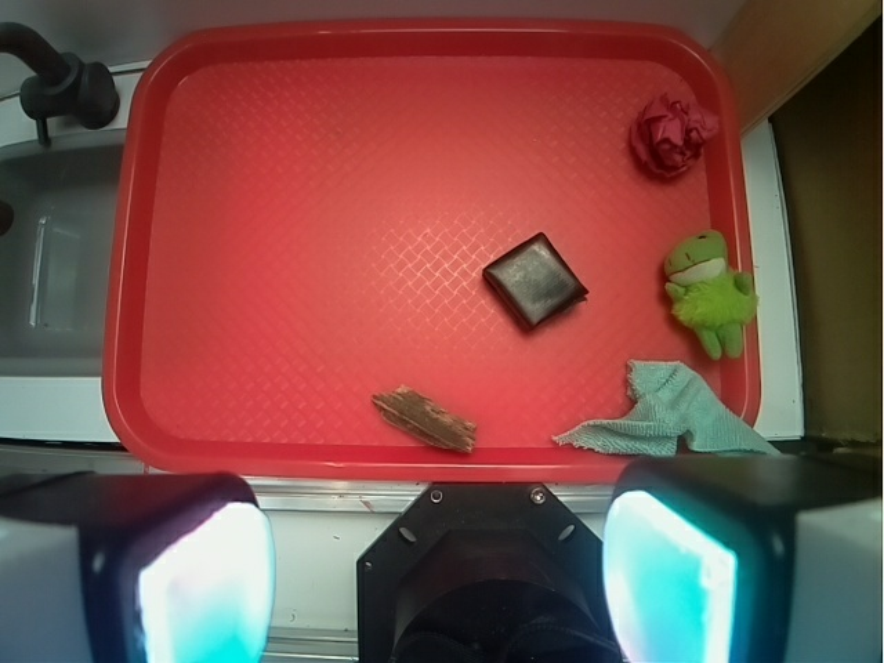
From the camera, how far is the blue cloth?
=> about 27.6 cm
From the camera, how far is the block?
=> about 27.7 cm
From the camera, how far is the plush toy?
=> about 27.1 cm
From the camera, how far is the tray?
=> about 31.4 cm
Jaw opening for the block?
=> about 4.5 cm
